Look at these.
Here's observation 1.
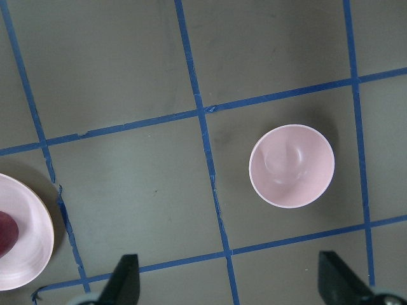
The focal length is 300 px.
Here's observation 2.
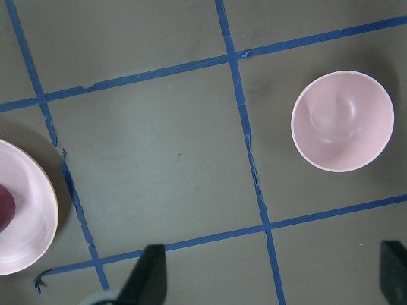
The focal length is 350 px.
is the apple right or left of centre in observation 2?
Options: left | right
left
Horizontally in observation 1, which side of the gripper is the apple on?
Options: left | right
left
